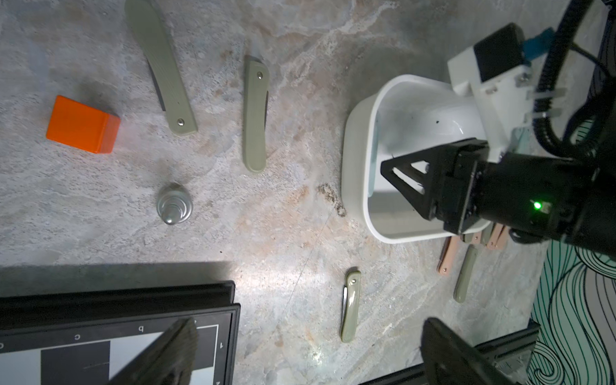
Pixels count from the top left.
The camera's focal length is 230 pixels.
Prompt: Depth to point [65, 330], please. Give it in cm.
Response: 16.1

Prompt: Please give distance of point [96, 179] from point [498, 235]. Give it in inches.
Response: 23.7

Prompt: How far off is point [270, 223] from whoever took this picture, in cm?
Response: 25.8

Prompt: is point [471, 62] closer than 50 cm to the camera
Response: yes

